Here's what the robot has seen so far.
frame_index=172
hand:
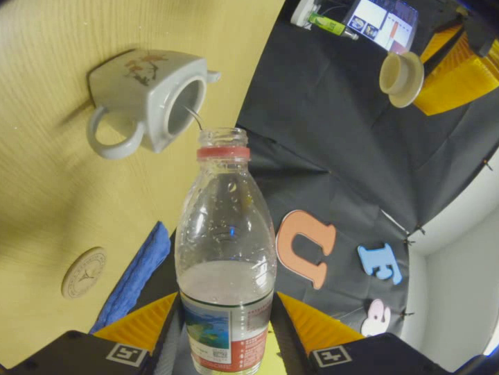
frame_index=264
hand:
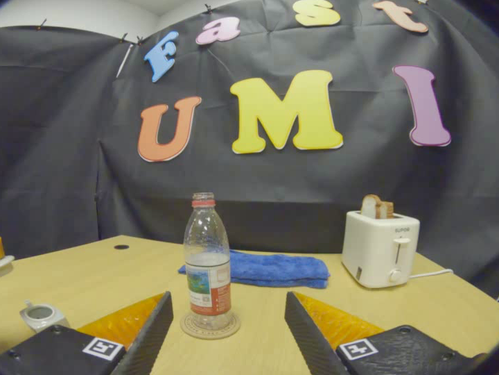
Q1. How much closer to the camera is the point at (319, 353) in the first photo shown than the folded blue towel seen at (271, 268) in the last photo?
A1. 43.3 cm

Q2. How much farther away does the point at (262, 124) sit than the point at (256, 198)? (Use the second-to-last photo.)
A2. approx. 96.9 cm

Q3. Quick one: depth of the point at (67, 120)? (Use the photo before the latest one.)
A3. approx. 13.6 cm

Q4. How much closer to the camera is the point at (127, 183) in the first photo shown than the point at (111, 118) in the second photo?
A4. 79.0 cm

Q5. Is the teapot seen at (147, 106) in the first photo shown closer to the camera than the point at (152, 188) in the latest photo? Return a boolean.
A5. true

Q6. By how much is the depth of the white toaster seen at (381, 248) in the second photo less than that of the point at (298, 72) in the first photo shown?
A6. 51.8 cm

